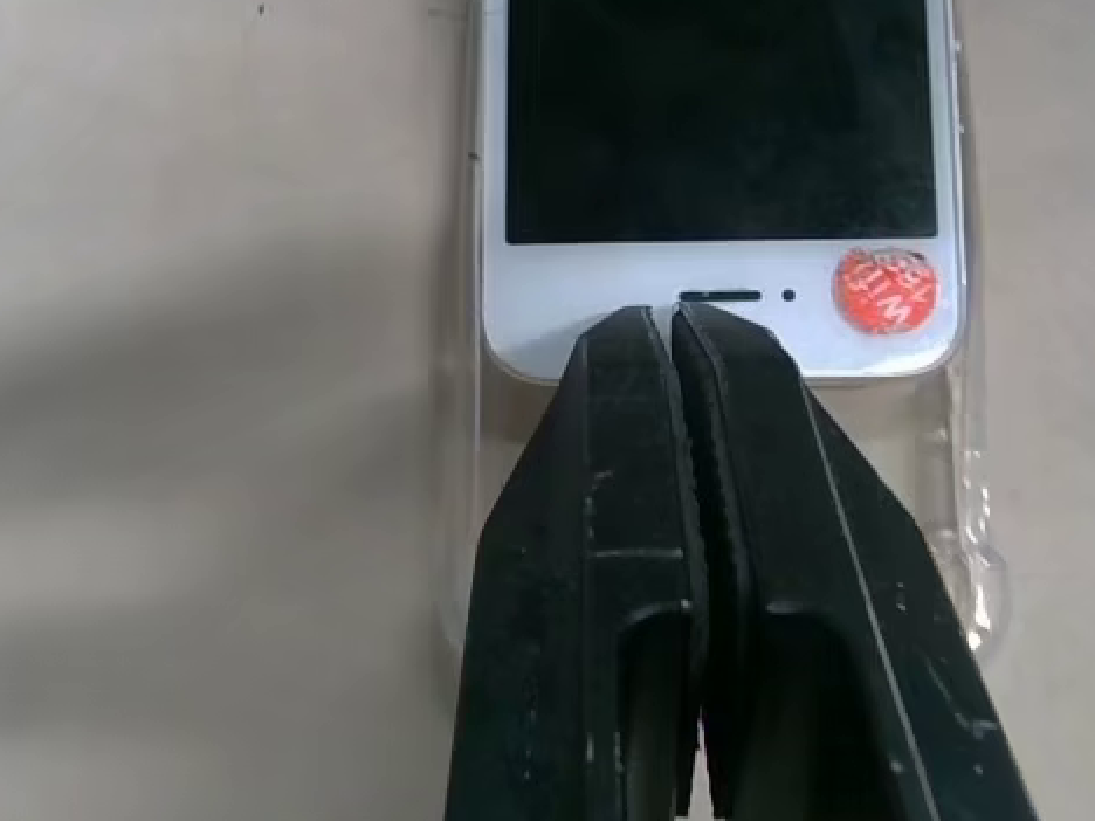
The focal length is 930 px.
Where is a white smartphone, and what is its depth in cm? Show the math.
Location: (714, 90)
Endpoints: (477, 61), (955, 57)
Span in the image = sqrt((955 - 477)**2 + (61 - 57)**2) = 478 px
Real span ~ 5.4 cm
Distance = focal length * real span / span in the image = 930 * 5.4 / 478 = 10.5 cm
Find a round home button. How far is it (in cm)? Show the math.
Location: (883, 288)
Endpoints: (836, 291), (937, 291)
Span in the image = 937 - 836 = 101 px
Real span ~ 1.1 cm
Distance = focal length * real span / span in the image = 930 * 1.1 / 101 = 10.1 cm
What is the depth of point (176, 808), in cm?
8.9
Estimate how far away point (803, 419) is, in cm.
8.1
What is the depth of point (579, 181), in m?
0.11
